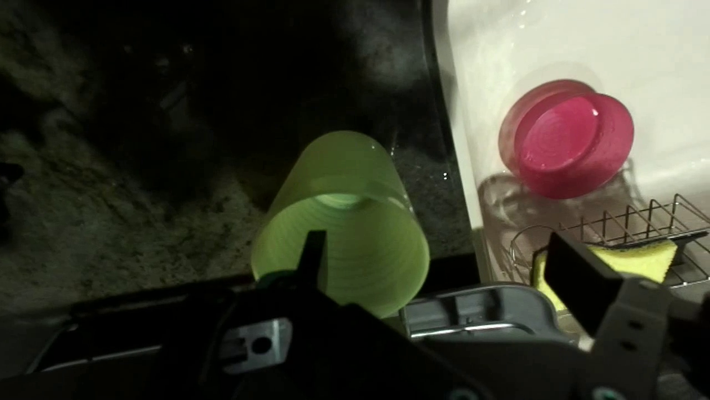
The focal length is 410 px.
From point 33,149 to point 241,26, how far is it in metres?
0.146

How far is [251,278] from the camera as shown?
0.290 m

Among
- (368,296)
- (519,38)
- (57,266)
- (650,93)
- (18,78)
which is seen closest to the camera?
(368,296)

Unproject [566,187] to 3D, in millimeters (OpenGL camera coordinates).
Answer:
(239, 16, -468)

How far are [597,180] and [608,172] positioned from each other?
13 mm

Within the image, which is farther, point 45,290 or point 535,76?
point 535,76

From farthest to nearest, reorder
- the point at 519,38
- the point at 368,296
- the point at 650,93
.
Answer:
the point at 650,93, the point at 519,38, the point at 368,296

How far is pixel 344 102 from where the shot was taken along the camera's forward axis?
22.1 centimetres

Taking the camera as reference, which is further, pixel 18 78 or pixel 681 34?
pixel 681 34

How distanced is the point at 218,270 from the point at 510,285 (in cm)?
19.7

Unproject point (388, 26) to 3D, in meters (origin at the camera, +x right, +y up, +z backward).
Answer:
(0.015, 0.086, -0.201)

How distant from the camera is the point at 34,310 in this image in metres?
0.307

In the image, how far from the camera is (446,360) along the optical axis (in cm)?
7.8

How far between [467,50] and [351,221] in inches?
10.22

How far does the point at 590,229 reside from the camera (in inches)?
19.62

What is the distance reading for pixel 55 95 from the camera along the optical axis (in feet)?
0.714

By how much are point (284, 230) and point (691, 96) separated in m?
0.502

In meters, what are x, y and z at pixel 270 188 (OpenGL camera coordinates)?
(-0.054, 0.008, -0.250)

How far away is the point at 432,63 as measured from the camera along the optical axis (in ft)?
0.694

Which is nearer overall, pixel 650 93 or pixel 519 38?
pixel 519 38

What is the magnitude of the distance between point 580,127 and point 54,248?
502 millimetres

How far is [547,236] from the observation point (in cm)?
51.6

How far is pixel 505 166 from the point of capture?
47.7 cm
